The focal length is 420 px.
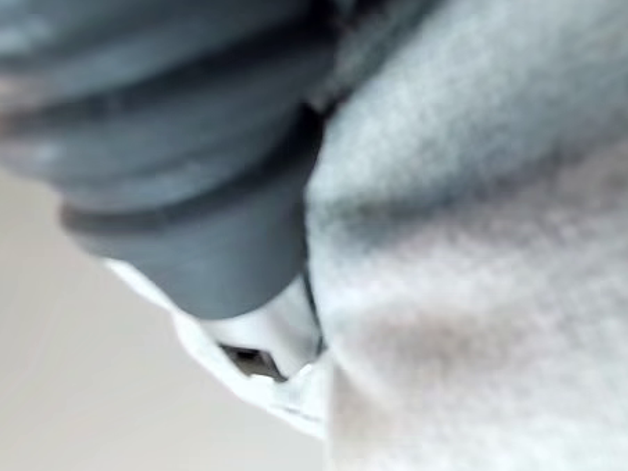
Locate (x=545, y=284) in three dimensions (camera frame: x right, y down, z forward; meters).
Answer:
(0.039, 0.008, 0.069)

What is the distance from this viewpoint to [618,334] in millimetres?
61

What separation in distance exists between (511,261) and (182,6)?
63 millimetres

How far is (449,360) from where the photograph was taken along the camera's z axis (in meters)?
0.075

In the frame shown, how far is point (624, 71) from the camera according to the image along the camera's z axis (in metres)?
0.066

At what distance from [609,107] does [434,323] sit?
45mm

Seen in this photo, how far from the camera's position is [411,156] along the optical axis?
0.270 feet

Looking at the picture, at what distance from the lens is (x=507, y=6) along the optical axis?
2.86 inches

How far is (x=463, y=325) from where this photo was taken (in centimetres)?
7.6

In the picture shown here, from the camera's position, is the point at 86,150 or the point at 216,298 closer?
the point at 86,150

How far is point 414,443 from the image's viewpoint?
0.244 ft

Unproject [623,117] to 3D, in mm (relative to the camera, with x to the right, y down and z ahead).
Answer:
(49, -18, 67)

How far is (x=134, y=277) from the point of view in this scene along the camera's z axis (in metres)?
0.080

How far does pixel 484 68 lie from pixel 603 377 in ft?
0.169

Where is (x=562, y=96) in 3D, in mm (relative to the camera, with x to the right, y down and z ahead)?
(39, -22, 67)

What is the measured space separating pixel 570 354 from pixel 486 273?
0.019 m

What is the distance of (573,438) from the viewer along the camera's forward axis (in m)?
0.062

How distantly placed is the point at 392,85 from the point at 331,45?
1.5cm
